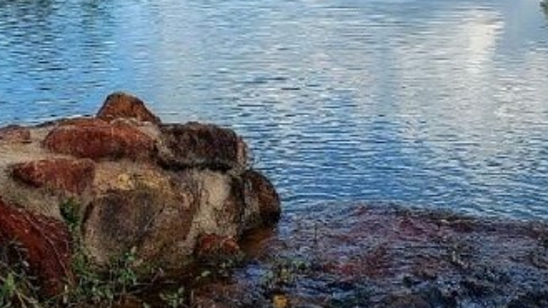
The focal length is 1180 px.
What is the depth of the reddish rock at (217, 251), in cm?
823.4
